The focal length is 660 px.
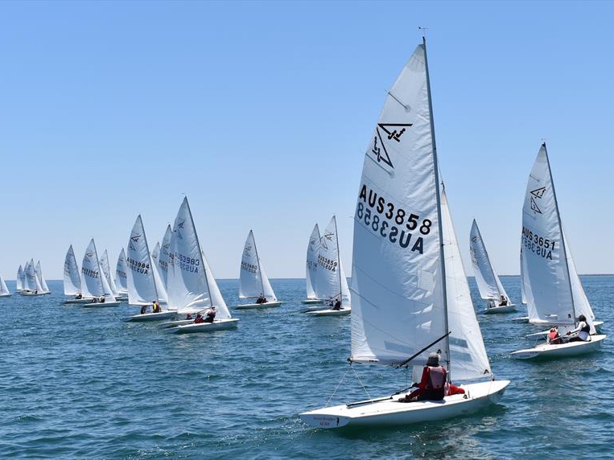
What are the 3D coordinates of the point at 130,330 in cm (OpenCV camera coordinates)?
(-1206, 686, 4534)

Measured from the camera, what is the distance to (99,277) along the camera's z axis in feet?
255

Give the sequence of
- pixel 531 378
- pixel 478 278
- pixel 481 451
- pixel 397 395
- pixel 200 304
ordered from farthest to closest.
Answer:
pixel 478 278 > pixel 200 304 > pixel 531 378 > pixel 397 395 > pixel 481 451

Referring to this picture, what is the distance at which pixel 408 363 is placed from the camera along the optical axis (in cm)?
1767

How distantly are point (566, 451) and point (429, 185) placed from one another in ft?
23.2

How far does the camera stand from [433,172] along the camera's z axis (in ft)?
56.0

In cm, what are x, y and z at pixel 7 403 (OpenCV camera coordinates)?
(-1021, 592, 2260)

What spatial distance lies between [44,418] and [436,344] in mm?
11914

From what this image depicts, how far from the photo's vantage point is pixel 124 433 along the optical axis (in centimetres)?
1778

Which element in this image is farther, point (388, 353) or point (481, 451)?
point (388, 353)

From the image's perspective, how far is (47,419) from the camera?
1987 cm

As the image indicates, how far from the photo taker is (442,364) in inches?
693

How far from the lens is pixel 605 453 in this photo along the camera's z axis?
1486 cm

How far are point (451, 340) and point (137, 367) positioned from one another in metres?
16.5

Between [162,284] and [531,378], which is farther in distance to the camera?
[162,284]

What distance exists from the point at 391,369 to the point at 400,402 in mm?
9958

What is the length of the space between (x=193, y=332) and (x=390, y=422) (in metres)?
25.9

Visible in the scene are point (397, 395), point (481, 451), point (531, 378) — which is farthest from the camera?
point (531, 378)

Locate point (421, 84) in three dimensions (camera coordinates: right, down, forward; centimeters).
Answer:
(291, -370, 1686)

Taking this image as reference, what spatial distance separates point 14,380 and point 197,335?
13422mm

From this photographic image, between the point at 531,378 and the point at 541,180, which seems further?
the point at 541,180

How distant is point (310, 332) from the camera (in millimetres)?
42406

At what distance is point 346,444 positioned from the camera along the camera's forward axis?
15610 mm
